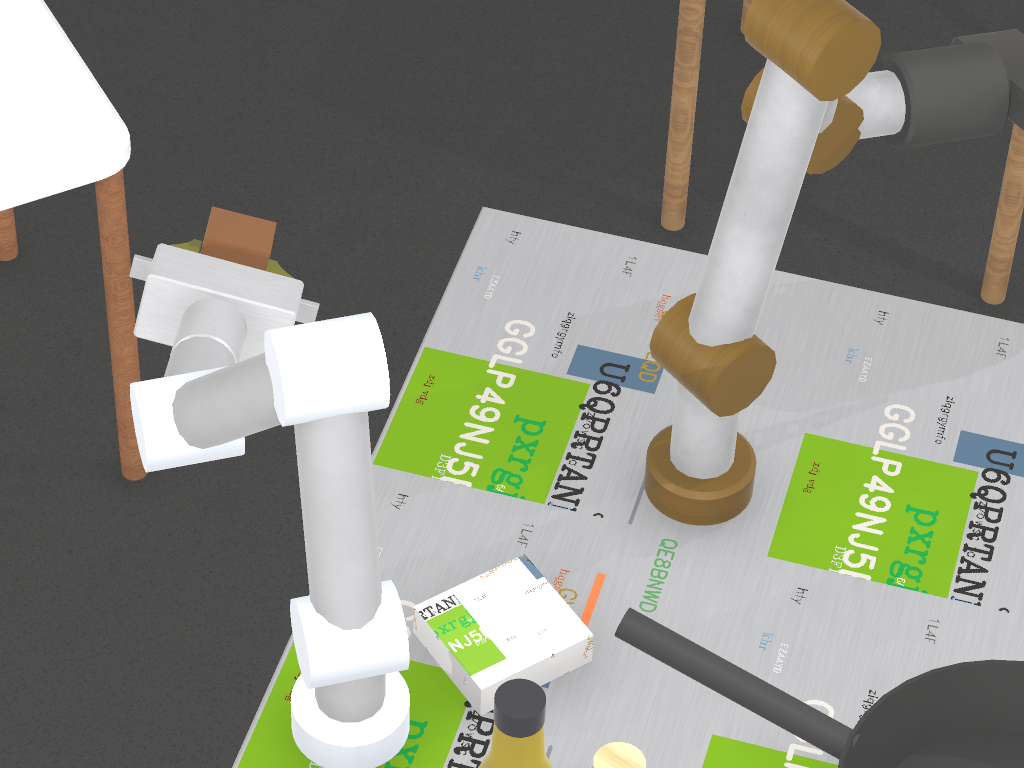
Based on this photo, what's the distance between the box at pixel <502, 631> and pixel <418, 760>? No need to be exact.
Answer: 0.1 meters
If I'm looking through this camera, how far away is the box at pixel <502, 631>?
(A) 2.0 meters (B) 0.9 meters (C) 4.4 meters
Answer: (A) 2.0 meters
Along the viewing direction, how far away is pixel <253, 365>?
(A) 3.6 meters (B) 1.0 meters (C) 1.9 meters (D) 6.9 meters
Answer: (C) 1.9 meters
How far is pixel <414, 181> from me, looking through this camera?
(A) 0.9 meters (B) 3.5 meters (C) 1.8 meters
Answer: (B) 3.5 meters
How much distance separates the camera from pixel <697, 246>?
(A) 7.6 meters (B) 1.6 meters (C) 3.5 meters
Answer: (C) 3.5 meters
How far away does pixel <379, 321> sit from the point where this was shot?
(A) 6.3 meters (B) 3.4 meters
Answer: (B) 3.4 meters
How far off is pixel <418, 760> from whoever took this picture?
(A) 0.9 meters (B) 1.3 meters (C) 0.6 meters (D) 2.0 meters
Answer: (D) 2.0 meters
